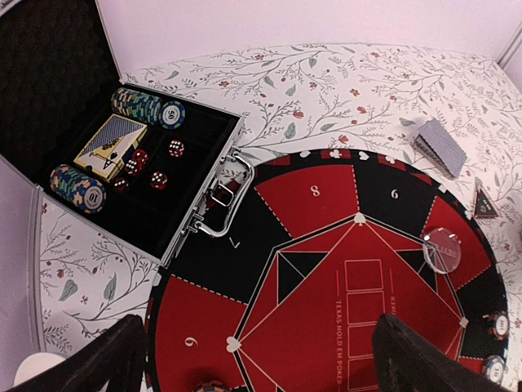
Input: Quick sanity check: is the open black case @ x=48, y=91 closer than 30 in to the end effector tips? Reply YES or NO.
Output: YES
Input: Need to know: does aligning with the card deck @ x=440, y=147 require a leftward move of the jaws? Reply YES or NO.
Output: NO
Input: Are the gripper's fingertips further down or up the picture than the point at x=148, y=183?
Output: down
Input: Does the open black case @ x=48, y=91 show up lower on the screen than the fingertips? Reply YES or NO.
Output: NO
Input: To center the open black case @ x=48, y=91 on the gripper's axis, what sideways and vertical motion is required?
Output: 25.0 cm left, 8.9 cm up
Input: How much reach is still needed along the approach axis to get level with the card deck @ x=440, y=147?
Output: approximately 28.2 cm
